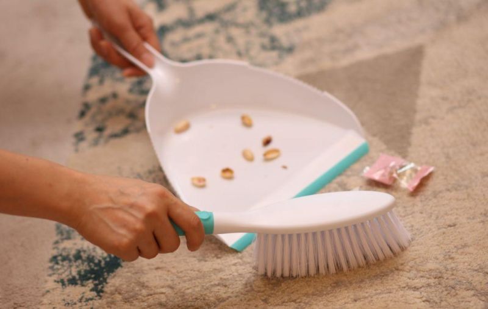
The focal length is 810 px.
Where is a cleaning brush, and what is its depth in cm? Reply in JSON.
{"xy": [316, 233], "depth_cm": 76.7}
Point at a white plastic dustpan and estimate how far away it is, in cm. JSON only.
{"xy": [224, 135], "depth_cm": 96.9}
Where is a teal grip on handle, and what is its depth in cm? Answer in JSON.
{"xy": [205, 222], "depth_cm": 74.2}
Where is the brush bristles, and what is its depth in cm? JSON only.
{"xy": [330, 248], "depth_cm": 77.1}
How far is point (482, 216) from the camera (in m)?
0.804
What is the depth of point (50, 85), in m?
1.127
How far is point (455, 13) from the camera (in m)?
1.063
